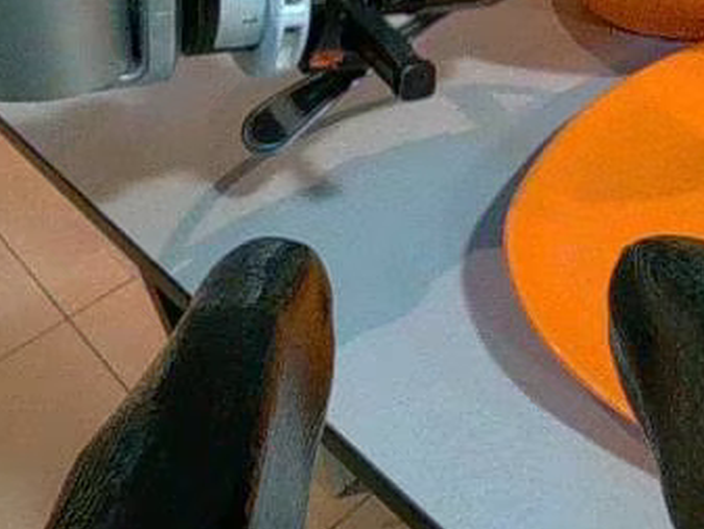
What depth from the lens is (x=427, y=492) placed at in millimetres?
202

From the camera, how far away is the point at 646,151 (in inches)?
10.88

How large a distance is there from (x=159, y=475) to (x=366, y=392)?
0.533 feet

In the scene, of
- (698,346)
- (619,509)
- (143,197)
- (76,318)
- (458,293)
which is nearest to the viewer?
(698,346)

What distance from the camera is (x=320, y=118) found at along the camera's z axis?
298mm

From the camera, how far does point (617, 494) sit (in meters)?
0.19

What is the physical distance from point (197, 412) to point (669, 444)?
5.0cm

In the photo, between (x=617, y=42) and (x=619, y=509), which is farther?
(x=617, y=42)

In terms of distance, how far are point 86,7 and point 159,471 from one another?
18.0 centimetres

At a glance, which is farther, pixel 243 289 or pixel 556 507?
pixel 556 507

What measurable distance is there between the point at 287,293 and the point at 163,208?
21.6 centimetres

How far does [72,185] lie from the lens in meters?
0.32

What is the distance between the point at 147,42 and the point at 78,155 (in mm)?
111

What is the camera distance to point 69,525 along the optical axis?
0.06 metres

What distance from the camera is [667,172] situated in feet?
0.89

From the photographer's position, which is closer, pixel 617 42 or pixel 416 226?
pixel 416 226

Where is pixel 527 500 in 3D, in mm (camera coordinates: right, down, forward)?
(41, 54, 196)

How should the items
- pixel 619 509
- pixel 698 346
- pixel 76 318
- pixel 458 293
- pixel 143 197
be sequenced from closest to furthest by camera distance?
1. pixel 698 346
2. pixel 619 509
3. pixel 458 293
4. pixel 143 197
5. pixel 76 318

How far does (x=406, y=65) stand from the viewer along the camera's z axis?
249 mm

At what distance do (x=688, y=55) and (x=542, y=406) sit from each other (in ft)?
0.56

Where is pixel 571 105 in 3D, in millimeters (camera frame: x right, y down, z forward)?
(81, -59, 305)

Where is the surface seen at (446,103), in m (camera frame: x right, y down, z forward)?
(0.036, -0.061, 0.316)

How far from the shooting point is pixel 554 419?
210 mm
